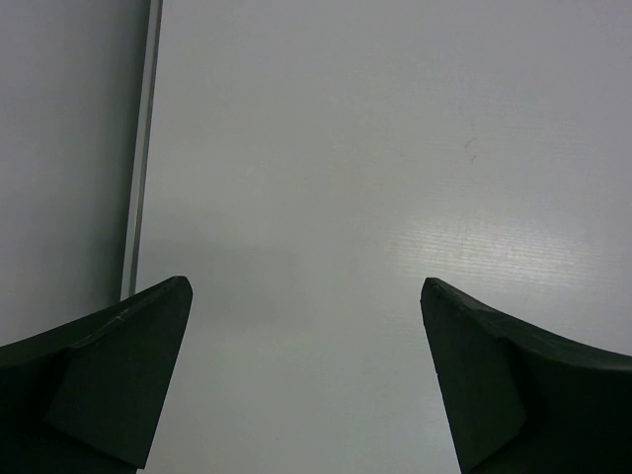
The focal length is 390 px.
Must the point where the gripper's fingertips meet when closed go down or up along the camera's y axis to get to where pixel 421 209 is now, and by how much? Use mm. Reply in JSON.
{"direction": "up", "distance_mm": 51}

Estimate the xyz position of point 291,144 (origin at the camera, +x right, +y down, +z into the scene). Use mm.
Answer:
(-29, -106, 418)

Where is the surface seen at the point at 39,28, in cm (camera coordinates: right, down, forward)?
(-27.6, -21.1, 37.7)

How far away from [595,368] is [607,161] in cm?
44.3

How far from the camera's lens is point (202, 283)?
0.420 m

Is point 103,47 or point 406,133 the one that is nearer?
point 406,133

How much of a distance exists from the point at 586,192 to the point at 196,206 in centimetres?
41.5

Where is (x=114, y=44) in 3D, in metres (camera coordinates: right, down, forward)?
(-0.237, -0.229, 0.443)

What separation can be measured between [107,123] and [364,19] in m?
0.313

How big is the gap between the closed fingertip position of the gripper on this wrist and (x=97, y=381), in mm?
77

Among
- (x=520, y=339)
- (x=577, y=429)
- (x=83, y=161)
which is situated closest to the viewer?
(x=577, y=429)

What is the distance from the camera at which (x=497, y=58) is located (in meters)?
0.407

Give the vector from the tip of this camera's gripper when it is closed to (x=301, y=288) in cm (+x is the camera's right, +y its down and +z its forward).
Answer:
(-1.2, 3.3, 26.5)

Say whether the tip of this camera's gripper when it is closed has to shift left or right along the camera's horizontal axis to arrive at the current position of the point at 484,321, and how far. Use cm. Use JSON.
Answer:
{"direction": "right", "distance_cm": 4.8}

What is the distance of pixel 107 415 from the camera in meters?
0.094

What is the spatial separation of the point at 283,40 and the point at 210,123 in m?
0.121

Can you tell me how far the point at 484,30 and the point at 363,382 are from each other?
39.8 cm

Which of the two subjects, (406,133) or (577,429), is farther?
(406,133)

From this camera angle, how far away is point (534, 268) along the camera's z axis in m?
0.401

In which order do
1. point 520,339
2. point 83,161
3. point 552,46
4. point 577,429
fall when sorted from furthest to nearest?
point 83,161 → point 552,46 → point 520,339 → point 577,429

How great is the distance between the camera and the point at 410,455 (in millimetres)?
405

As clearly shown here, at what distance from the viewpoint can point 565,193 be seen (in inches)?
15.79

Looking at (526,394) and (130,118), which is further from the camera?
(130,118)

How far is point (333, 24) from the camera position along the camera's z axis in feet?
1.370

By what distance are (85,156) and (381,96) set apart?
1.121 ft

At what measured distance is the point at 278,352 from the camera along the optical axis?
0.415 metres

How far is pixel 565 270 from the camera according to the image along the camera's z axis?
0.400 meters
